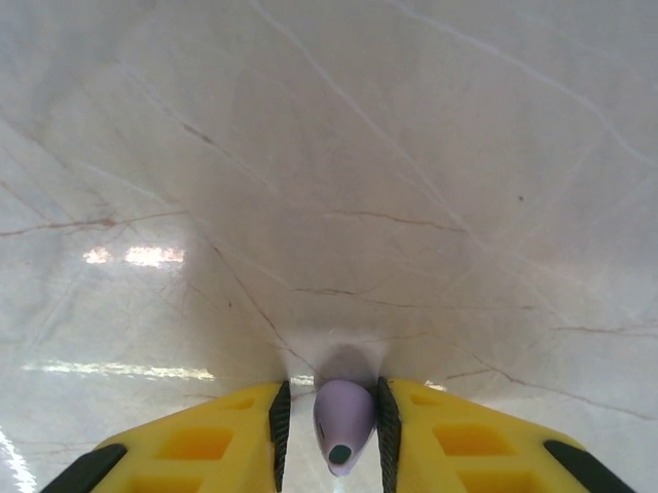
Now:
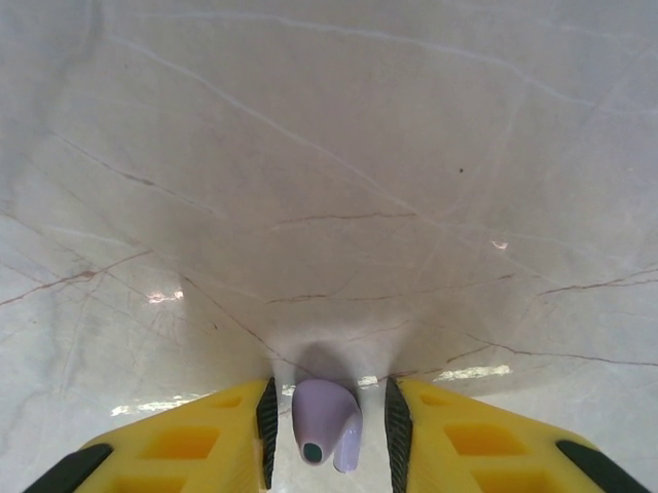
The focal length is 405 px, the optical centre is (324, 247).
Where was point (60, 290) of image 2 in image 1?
[69, 233]
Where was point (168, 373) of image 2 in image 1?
[162, 343]
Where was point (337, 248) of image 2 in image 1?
[380, 248]
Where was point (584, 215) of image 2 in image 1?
[613, 264]
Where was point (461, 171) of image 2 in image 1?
[520, 199]
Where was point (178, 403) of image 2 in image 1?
[163, 376]
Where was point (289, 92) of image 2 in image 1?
[385, 82]
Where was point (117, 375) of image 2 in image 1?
[105, 336]
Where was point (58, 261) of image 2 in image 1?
[77, 202]
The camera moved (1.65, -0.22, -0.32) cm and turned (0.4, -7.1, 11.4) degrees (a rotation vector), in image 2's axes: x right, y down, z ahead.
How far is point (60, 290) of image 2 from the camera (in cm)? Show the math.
In image 1: (69, 233)
Lens distortion: small
With the camera's turn undone = (69, 233) rotated by (-0.4, 7.1, -11.4) degrees = (136, 279)
Disparity in x = 136 − 60 = 76 px
Pixels from centre = 136 − 324 = -188 px
Depth = (focal length × move right − pixels from centre × move ahead) ÷ disparity = (405 × 1.65 − (-188) × (-0.32)) ÷ 76 = (668.25 − 60.16) ÷ 76 = 608.09 ÷ 76 = 8.0 cm
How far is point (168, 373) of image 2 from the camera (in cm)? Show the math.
In image 1: (162, 343)
Lens distortion: small
With the camera's turn undone = (162, 343) rotated by (-0.4, 7.1, -11.4) degrees = (238, 367)
Disparity in x = 238 − 168 = 70 px
Pixels from centre = 238 − 324 = -86 px
Depth = (focal length × move right − pixels from centre × move ahead) ÷ disparity = (405 × 1.65 − (-86) × (-0.32)) ÷ 70 = (668.25 − 27.52) ÷ 70 = 640.73 ÷ 70 = 9.2 cm
